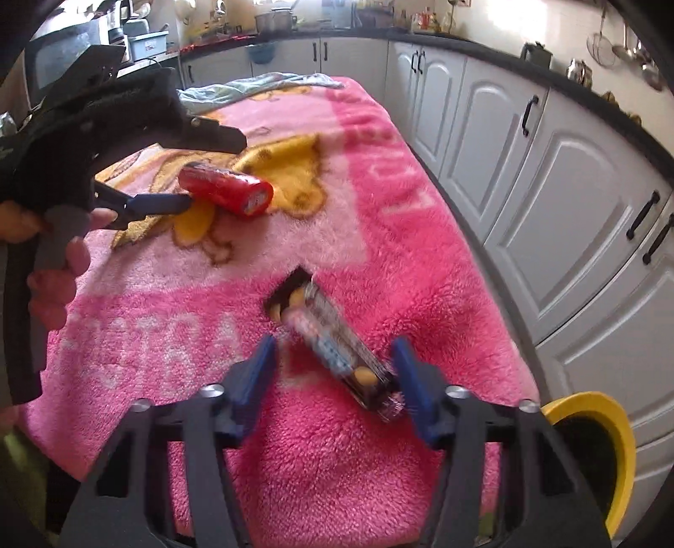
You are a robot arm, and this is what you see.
**Depth of the spot at [538, 389] from the viewer?
A. 373 millimeters
B. 534 millimeters**
B. 534 millimeters

**Camera distance of the spot at [252, 186]?
A. 162 millimeters
B. 108 millimeters**
A. 162 millimeters

**Please tell me the depth of the spot at [501, 249] as seen from the camera.
A. 1216 millimeters
B. 702 millimeters**
B. 702 millimeters

**Say which is nearer to the lens: the spot at [378, 100] or the spot at [173, 306].
A. the spot at [378, 100]
B. the spot at [173, 306]**
B. the spot at [173, 306]

**What distance is there between the spot at [400, 294] and the spot at [219, 306]?
A. 102 millimeters
B. 58 millimeters**
A. 102 millimeters

**Distance between the spot at [173, 306] and the spot at [378, 100] please
A. 6681 millimeters
B. 12895 millimeters
C. 3461 millimeters
D. 1793 millimeters**
D. 1793 millimeters

